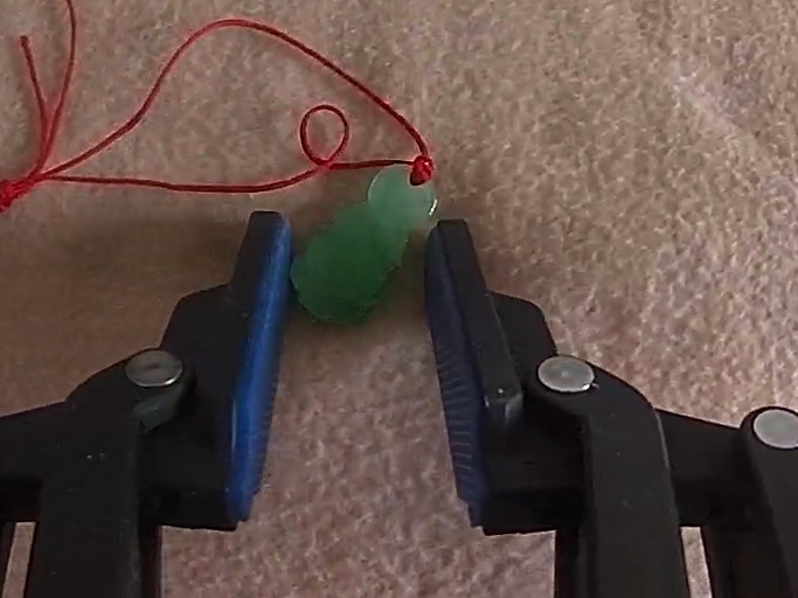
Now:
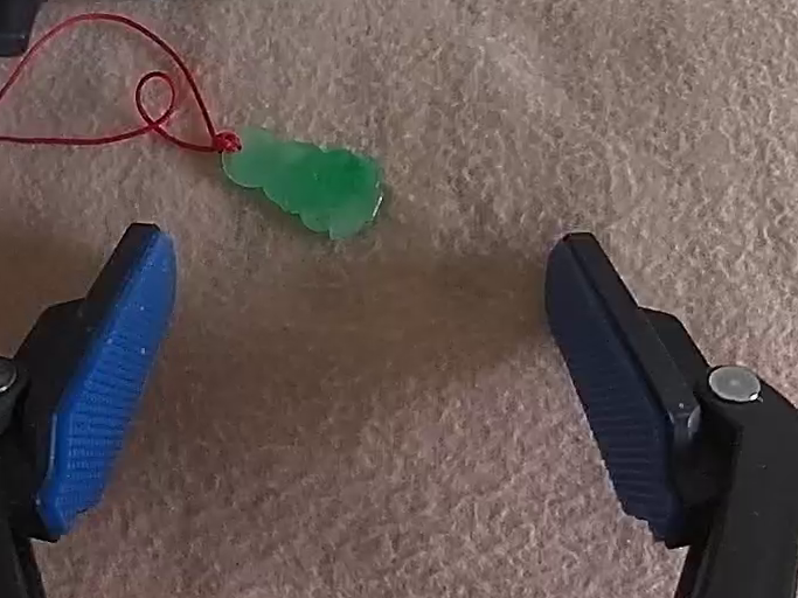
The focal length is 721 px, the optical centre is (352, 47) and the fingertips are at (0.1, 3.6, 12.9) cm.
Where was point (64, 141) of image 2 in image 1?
[236, 189]
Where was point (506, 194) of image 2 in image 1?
[717, 237]
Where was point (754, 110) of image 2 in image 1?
out of view
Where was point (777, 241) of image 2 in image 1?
out of view
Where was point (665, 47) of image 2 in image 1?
out of view
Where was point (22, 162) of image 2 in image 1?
[184, 212]
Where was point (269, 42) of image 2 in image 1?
[462, 71]
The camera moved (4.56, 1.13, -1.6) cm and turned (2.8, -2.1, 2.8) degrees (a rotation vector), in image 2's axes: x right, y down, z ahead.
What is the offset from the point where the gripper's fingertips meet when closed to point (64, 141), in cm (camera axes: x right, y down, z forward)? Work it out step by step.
Same point in image 1: (236, 189)
Lens distortion: too large to triangulate
Depth by eye ≈ 14.3 cm
Right of the camera ≈ -6.1 cm
Down from the camera ≈ 2.0 cm
Offset = (right, down, depth) - fingertips = (-6.1, 2.0, 14.3) - (0.1, 3.6, 12.9) = (-6.2, -1.6, 1.4) cm
Would closing now pinch that exact spot? no
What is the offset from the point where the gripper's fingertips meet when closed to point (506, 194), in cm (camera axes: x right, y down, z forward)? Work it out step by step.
Same point in image 1: (717, 237)
Lens distortion: too large to triangulate
Depth by eye ≈ 13.1 cm
Right of the camera ≈ 2.9 cm
Down from the camera ≈ 2.8 cm
Offset = (right, down, depth) - fingertips = (2.9, 2.8, 13.1) - (0.1, 3.6, 12.9) = (2.8, -0.8, 0.2) cm
Would closing now pinch that exact spot? maybe
